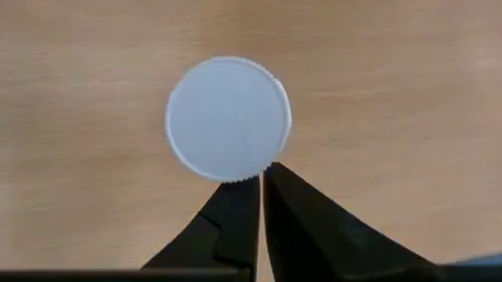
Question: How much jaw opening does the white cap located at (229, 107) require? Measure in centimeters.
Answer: 2.6 centimeters

